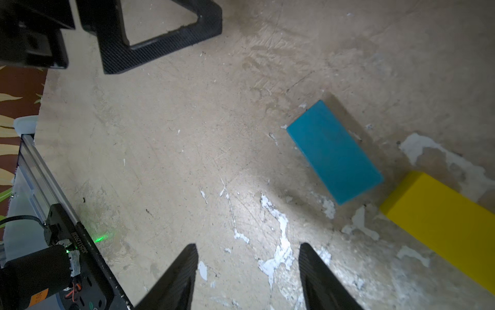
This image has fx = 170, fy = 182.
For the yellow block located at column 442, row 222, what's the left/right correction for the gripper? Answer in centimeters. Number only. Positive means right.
10
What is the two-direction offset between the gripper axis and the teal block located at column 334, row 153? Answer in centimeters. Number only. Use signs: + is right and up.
(6, 4)
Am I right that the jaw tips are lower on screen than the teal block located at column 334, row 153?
yes
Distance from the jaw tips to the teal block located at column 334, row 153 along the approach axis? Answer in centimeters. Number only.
4
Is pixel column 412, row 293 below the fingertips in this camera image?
yes
